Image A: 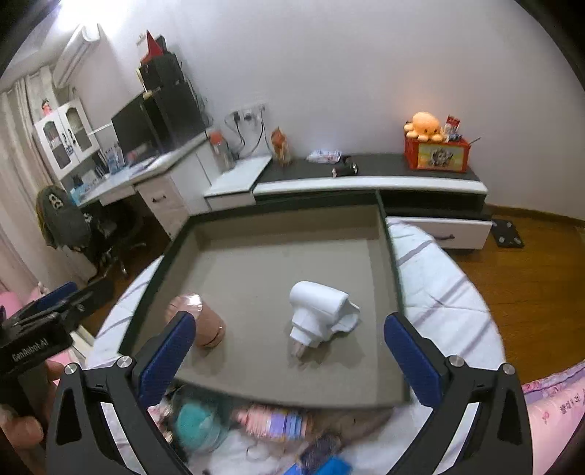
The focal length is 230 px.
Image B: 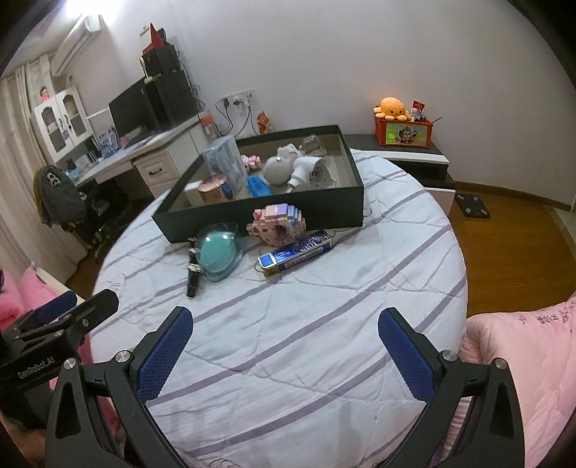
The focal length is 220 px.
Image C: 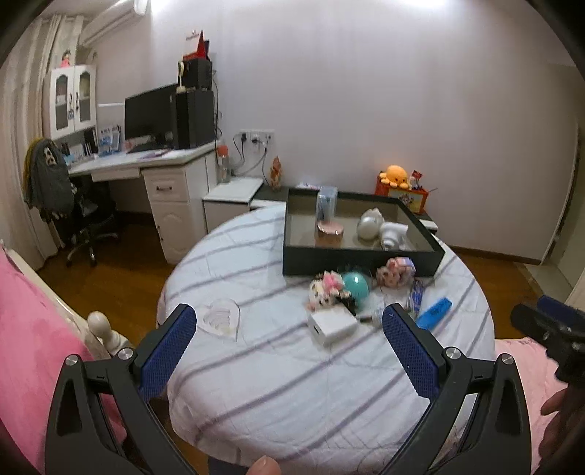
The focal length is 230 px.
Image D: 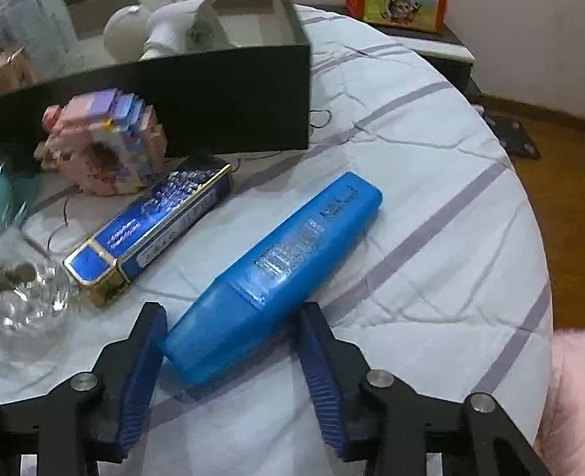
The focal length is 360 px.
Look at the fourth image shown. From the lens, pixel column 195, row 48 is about 18.8 cm away.
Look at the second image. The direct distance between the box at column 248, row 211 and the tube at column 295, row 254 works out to 7.4 cm.
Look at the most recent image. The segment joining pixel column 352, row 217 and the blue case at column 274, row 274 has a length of 3.8 cm.
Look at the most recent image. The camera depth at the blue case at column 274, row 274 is 11.4 cm.
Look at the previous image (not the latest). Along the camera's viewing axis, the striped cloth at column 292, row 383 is 19.6 cm out.
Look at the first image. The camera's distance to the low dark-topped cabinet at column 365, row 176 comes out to 95.5 cm.
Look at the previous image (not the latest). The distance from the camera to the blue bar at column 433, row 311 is 25.7 cm.
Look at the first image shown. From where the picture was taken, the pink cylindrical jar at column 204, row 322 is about 20.1 cm away.
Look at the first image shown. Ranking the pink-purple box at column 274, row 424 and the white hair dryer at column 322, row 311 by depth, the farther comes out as the white hair dryer.
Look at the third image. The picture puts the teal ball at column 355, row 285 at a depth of 29.3 cm.
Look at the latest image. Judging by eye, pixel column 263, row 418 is 10.0 cm from the camera.
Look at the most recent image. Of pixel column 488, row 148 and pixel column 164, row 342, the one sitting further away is pixel column 488, row 148.
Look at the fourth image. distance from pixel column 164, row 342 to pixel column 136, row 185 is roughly 8.1 cm
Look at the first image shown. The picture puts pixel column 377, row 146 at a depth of 109.0 cm.
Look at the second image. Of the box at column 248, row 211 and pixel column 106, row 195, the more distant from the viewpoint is pixel column 106, row 195.
